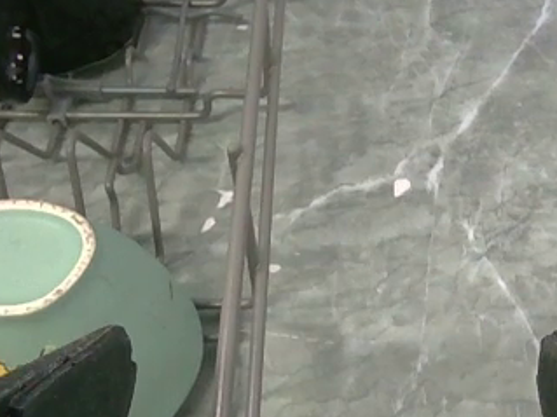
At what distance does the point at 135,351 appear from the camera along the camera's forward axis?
21.8cm

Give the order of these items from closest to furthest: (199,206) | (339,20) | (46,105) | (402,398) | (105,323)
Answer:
(105,323) < (402,398) < (199,206) < (46,105) < (339,20)

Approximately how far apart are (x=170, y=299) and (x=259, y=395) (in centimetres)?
5.1

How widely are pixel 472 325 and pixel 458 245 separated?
0.038 metres

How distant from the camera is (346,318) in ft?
0.874

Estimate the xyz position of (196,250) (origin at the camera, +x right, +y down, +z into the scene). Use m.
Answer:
(-0.033, 0.018, 0.290)

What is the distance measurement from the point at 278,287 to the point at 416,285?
56mm

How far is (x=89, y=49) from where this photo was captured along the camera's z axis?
13.68 inches

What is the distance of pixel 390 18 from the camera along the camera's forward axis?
1.236ft

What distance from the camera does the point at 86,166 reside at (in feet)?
1.058

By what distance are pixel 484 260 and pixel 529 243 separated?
23 millimetres

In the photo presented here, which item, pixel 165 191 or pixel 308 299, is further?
pixel 165 191

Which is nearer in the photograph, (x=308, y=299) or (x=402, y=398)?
(x=402, y=398)

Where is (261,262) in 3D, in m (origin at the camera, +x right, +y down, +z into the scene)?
(-0.007, 0.022, 0.284)

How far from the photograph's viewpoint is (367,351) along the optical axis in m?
0.257

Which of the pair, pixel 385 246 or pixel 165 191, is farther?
pixel 165 191

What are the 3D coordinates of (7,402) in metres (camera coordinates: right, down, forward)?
(-0.039, 0.028, 0.102)

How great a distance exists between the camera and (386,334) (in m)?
0.261

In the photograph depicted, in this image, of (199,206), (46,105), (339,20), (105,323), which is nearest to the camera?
(105,323)

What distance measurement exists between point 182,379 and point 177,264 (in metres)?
0.061

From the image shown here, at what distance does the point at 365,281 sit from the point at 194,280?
0.069 meters

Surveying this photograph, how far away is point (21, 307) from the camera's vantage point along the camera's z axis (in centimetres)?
19.7

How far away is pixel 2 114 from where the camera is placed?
1.119 feet
